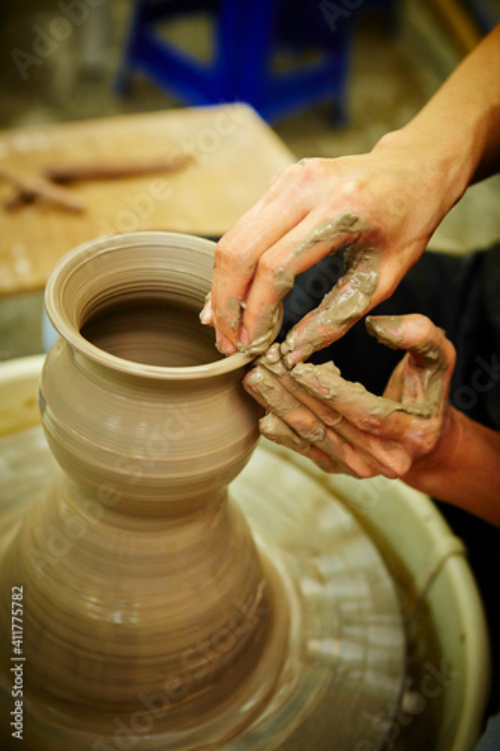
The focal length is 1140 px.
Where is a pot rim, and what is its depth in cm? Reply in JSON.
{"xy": [108, 358], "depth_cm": 57.0}
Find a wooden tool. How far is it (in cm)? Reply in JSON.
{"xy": [113, 170], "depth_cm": 116.4}
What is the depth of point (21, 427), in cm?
83.6
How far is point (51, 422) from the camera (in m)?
0.612
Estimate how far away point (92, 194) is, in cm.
114.3
